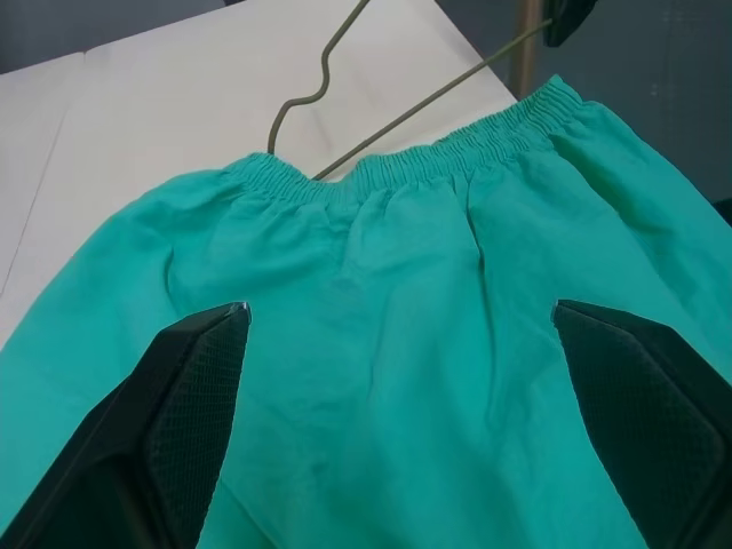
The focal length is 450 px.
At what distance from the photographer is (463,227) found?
22.4 centimetres

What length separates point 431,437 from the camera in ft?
0.58

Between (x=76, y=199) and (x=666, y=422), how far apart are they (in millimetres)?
401

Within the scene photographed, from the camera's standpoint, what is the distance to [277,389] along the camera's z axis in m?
0.20

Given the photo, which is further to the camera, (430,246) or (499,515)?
(430,246)

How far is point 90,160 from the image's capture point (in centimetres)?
38.1

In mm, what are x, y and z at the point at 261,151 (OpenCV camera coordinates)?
(-78, -94, 337)

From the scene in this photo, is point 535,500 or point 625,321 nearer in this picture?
point 625,321

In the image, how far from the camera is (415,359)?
0.19 metres

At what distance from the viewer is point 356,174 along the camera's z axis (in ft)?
0.86

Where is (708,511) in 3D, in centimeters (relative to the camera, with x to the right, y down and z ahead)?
(4.6, 3.1, 6.0)

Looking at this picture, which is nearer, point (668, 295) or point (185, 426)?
point (185, 426)

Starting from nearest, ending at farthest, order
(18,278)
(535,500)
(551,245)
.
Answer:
(535,500) → (551,245) → (18,278)

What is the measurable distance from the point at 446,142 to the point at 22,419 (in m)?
0.27

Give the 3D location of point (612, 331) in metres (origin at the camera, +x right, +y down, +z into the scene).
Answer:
(0.045, 0.010, 0.082)

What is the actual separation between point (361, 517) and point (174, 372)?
124 millimetres

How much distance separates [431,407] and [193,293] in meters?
0.14

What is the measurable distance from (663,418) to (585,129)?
221 millimetres

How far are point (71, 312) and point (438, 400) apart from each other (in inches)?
8.08

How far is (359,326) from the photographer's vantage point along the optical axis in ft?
0.70

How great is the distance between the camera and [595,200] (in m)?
0.21

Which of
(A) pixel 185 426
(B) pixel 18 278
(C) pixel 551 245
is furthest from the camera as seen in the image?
(B) pixel 18 278

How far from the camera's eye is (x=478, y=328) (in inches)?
8.00
